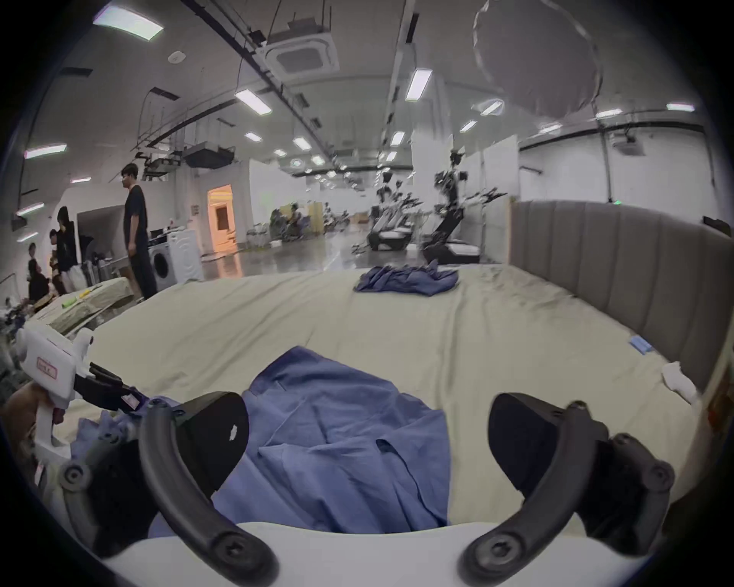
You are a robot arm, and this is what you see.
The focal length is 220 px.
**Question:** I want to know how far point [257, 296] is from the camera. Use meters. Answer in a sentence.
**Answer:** The estimated depth of point [257, 296] from the camera is 0.719 m.

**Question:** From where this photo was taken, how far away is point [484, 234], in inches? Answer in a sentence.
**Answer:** The estimated depth of point [484, 234] from the camera is 121.7 in.

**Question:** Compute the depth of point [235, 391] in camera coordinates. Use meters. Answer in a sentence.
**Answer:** The z-distance from the camera to point [235, 391] is 0.286 m.

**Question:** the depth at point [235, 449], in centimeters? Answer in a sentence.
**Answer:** From where the picture was taken, point [235, 449] is about 6.6 cm away.

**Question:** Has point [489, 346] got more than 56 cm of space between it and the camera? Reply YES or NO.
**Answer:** NO

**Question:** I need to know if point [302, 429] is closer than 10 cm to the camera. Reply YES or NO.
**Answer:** NO

